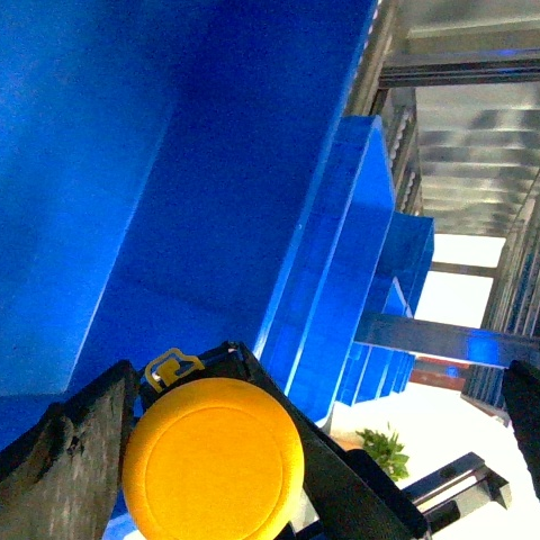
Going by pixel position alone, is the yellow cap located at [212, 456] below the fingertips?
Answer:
Yes
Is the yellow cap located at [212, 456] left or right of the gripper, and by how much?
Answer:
Left by 0.022 m
